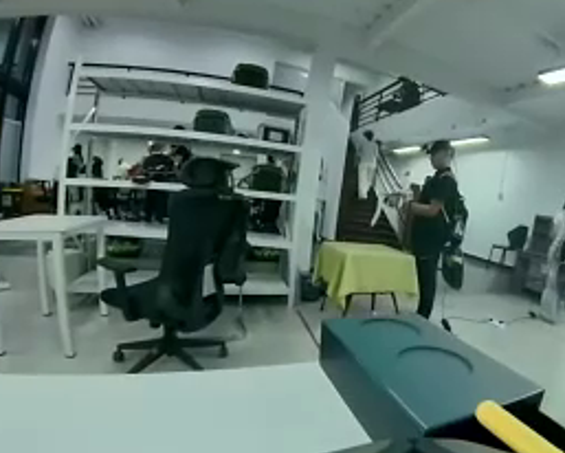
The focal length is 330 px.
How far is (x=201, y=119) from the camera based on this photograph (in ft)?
9.779

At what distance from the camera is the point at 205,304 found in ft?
5.795

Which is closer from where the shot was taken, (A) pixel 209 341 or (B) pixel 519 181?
(A) pixel 209 341

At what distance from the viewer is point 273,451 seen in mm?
275

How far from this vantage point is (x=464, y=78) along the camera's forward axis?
368.6cm

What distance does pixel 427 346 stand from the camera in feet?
1.089

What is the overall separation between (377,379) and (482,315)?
3555 mm

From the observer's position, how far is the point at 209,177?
166.1 centimetres

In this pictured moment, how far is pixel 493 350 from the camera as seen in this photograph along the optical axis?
87.77 inches

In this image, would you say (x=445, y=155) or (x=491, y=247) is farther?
(x=491, y=247)

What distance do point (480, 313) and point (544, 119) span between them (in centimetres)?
329.4

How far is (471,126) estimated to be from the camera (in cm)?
498.4

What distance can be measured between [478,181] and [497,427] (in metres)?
6.195

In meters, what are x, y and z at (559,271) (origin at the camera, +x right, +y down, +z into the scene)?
(3.175, 0.446, 2.928)

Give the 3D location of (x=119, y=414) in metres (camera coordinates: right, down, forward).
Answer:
(-0.182, 0.183, 0.324)

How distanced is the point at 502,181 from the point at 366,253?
3924 millimetres

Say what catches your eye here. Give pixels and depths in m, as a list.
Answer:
- office chair (183, 275): 1.696 m

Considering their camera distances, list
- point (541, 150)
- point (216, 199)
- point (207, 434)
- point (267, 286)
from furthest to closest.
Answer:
point (541, 150) → point (267, 286) → point (216, 199) → point (207, 434)
